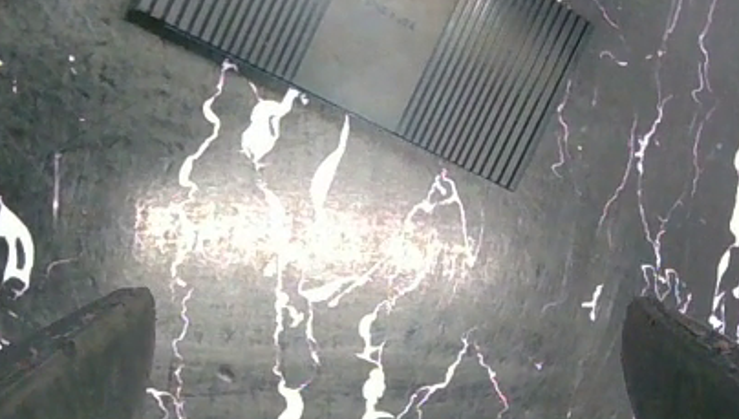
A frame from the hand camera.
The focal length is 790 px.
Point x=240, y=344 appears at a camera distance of 11.4 in.
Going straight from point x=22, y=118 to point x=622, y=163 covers 8.8 in.
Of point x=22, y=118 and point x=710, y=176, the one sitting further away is point x=710, y=176.
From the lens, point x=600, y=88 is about 12.2 in away.
